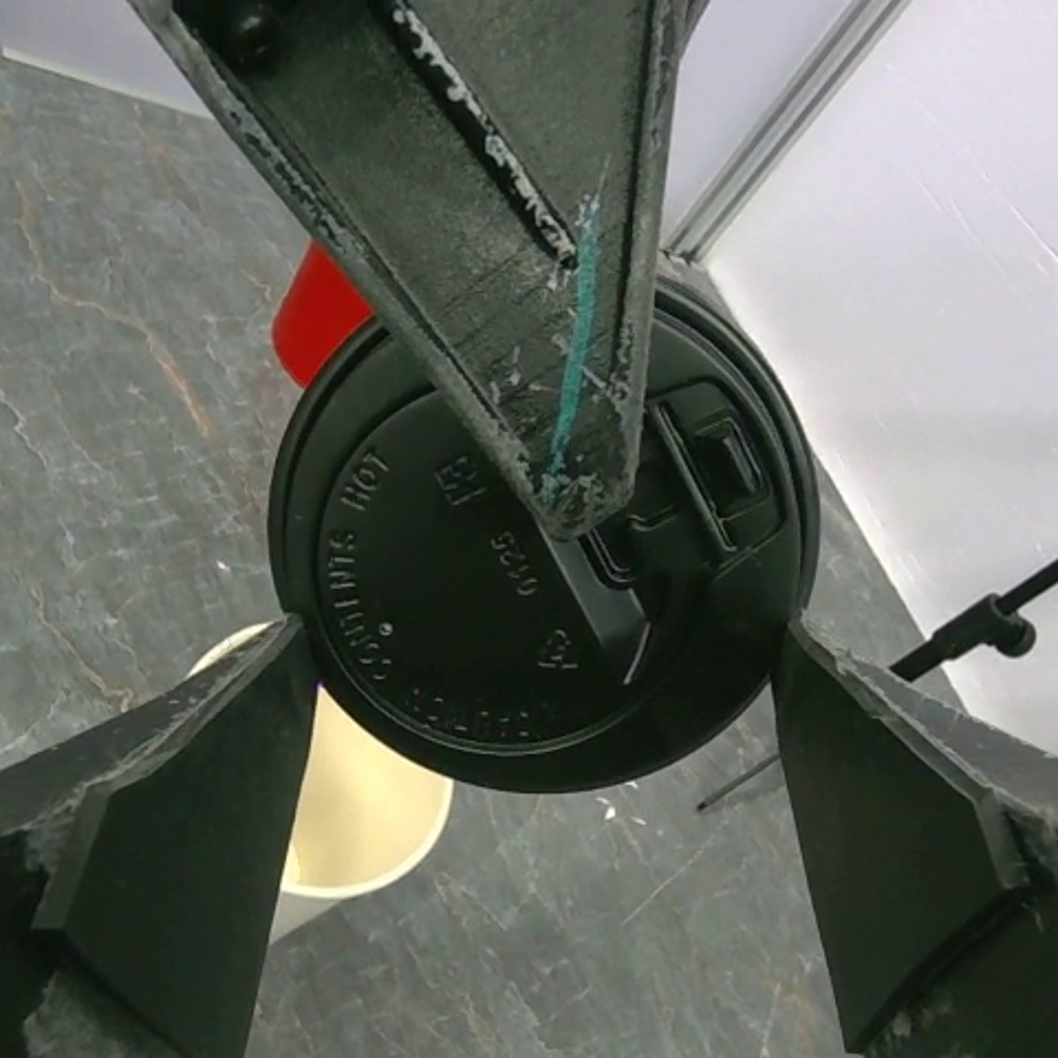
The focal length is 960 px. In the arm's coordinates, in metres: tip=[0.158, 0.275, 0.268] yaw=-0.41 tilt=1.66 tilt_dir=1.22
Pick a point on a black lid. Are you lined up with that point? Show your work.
Black lid: at (541, 660)
Spot straight below the gripper: (542, 639)
Error right in the image ≈ -0.002 m
Error up in the image ≈ -0.007 m
Image right, in the arm's axes = (cos(yaw), sin(yaw)) = (cos(-0.41), sin(-0.41)) = (0.917, -0.399)
Image up, in the arm's axes = (-sin(yaw), cos(yaw)) = (0.399, 0.917)
Move = error right * image right + error up * image up = -0.002 * (0.917, -0.399) + (-0.007) * (0.399, 0.917) = (-0.005, -0.006) m
New position = tip + move = (0.158, 0.275) + (-0.005, -0.006) = (0.153, 0.269) m
Distance to move = sqrt((-0.005)^2 + (-0.006)^2) = 0.008 m
Lined up (within 0.02 m)? 0.008 < 0.02, so yes
